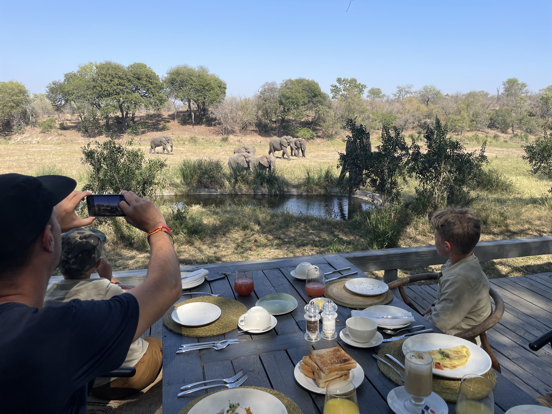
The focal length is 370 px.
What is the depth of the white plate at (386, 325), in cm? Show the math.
Edges: (367, 308), (410, 315)
Actual size ~ 25.8 cm
Size in pixels = sqrt((410 - 367)**2 + (315 - 308)**2) = 44 px
Depth = focal length * actual size / size in pixels = 370 * 25.8 / 44 = 217.0 cm
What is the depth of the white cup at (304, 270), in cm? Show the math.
Edges: (295, 276), (311, 263)
Actual size ~ 14.6 cm
Size in pixels = sqrt((311 - 295)**2 + (276 - 263)**2) = 21 px
Depth = focal length * actual size / size in pixels = 370 * 14.6 / 21 = 257.2 cm
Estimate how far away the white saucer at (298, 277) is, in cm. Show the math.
Edges: (290, 271), (305, 279)
Actual size ~ 12.6 cm
Size in pixels = sqrt((305 - 290)**2 + (279 - 271)**2) = 17 px
Depth = focal length * actual size / size in pixels = 370 * 12.6 / 17 = 274.2 cm
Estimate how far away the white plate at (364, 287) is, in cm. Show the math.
Edges: (345, 286), (388, 286)
Actual size ~ 29.2 cm
Size in pixels = 388 - 345 = 43 px
Depth = focal length * actual size / size in pixels = 370 * 29.2 / 43 = 251.3 cm
